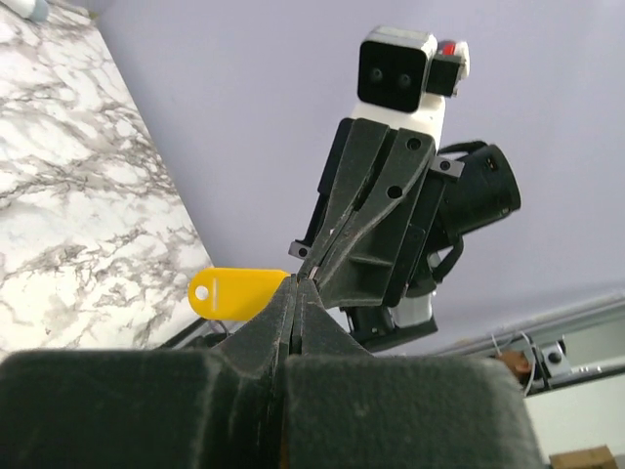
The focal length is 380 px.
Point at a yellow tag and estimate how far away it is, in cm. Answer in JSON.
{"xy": [222, 293], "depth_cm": 16.3}
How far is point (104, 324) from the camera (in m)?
0.604
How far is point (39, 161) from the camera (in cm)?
61.0
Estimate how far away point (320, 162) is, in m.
0.840
